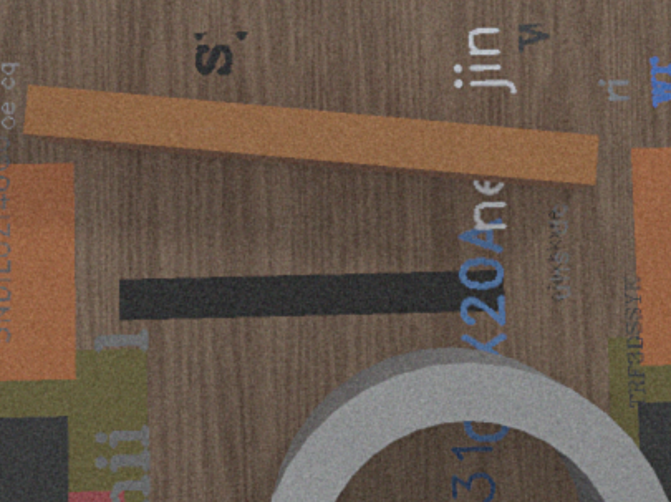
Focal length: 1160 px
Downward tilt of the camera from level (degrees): 90
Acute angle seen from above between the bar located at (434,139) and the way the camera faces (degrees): 88
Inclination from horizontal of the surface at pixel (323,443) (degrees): 0
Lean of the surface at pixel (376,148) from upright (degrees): 90
